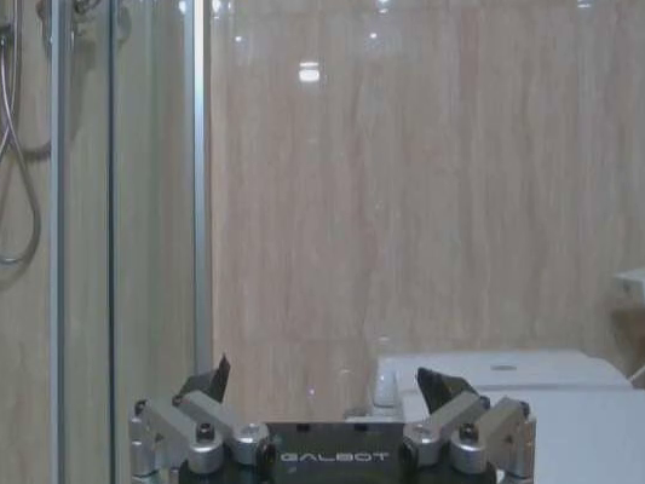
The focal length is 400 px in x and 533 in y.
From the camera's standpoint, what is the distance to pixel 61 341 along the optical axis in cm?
47.7

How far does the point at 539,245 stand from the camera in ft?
2.969

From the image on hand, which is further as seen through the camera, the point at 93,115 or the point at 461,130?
the point at 461,130

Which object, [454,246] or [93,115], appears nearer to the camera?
[93,115]

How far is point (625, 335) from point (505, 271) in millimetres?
270

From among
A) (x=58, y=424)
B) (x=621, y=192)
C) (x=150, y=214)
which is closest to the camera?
(x=58, y=424)

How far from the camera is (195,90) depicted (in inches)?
35.18

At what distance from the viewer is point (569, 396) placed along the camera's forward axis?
564mm

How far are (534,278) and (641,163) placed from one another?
316 millimetres

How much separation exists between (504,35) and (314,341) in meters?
0.708

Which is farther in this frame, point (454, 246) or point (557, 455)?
point (454, 246)

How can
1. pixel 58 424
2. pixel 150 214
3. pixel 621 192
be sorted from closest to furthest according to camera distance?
1. pixel 58 424
2. pixel 150 214
3. pixel 621 192

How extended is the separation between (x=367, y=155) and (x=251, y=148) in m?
0.280

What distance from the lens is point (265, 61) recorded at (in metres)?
0.968

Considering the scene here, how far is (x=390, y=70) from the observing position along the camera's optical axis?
0.959m

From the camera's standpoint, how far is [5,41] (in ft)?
3.127

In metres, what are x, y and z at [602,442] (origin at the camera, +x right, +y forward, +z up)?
(0.375, 0.532, -0.202)

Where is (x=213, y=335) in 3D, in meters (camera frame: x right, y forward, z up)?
(-0.256, 0.902, -0.164)

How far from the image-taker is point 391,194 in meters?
0.935

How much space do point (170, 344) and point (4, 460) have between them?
0.499m

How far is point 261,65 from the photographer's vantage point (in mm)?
967

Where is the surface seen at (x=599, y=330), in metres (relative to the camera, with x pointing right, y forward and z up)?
(0.609, 0.876, -0.147)

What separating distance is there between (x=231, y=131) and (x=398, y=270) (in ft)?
1.549
